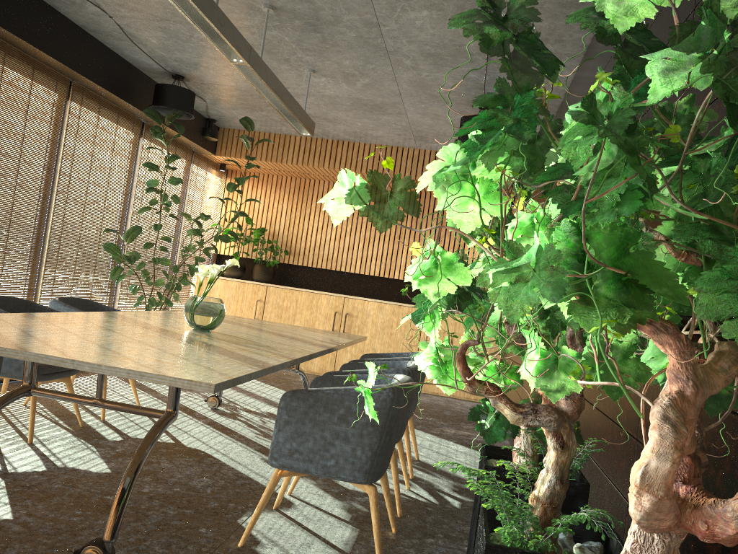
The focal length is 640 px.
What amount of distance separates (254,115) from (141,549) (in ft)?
21.4

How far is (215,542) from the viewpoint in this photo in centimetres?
326

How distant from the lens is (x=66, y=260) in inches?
269

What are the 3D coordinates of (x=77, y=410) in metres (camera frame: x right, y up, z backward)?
(-2.27, -1.04, -4.99)

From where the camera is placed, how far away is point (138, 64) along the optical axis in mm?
7072

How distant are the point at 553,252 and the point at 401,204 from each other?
0.23 meters

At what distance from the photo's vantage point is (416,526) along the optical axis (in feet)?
12.8

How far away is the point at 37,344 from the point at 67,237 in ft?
14.2

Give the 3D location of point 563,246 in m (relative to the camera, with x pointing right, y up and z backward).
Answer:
(0.25, 0.04, -0.81)

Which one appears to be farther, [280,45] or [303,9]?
[280,45]

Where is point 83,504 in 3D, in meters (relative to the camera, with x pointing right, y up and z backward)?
(-1.56, -1.24, -3.50)

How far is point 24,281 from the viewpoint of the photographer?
6.23 meters

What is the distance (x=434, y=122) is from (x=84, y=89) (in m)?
3.90

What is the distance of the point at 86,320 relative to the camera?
13.6 feet

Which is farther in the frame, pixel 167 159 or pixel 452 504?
pixel 167 159

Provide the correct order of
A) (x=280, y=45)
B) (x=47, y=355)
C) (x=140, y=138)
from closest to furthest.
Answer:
(x=47, y=355) < (x=280, y=45) < (x=140, y=138)

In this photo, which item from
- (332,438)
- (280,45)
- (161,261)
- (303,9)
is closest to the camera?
(332,438)

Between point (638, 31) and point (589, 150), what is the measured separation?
37cm

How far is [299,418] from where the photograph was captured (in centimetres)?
321

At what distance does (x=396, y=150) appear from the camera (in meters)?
9.17

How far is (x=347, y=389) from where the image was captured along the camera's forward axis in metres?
3.20

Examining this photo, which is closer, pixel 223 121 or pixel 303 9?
pixel 303 9

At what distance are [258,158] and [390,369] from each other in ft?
20.1
